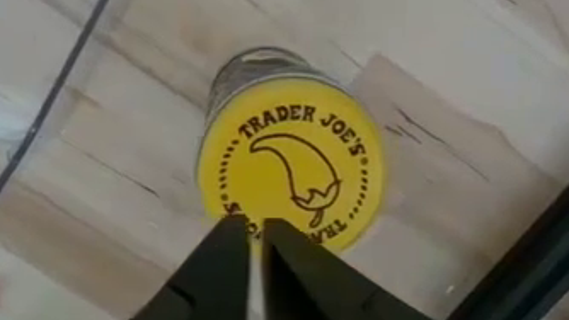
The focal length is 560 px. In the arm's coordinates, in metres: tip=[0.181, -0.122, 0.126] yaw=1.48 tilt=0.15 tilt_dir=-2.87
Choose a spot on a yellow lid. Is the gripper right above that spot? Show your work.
Yellow lid: at (290, 162)
Spot straight below the gripper: (253, 186)
Error right in the picture ≈ 0.009 m
Error up in the picture ≈ 0.007 m
Picture right, in the arm's axes = (cos(yaw), sin(yaw)) = (cos(1.48), sin(1.48)) = (0.091, 0.996)
Picture up, in the arm's axes = (-sin(yaw), cos(yaw)) = (-0.996, 0.091)
Move = error right × picture right + error up × picture up = 0.009 × (0.091, 0.996) + 0.007 × (-0.996, 0.091) = (-0.006, 0.010) m
Goal = tip + move = (0.181, -0.122) + (-0.006, 0.010) = (0.175, -0.112) m
Length of the move = √((-0.006)² + 0.010²) = 0.012 m
Lined up (within 0.02 m)? 0.012 < 0.02, so yes
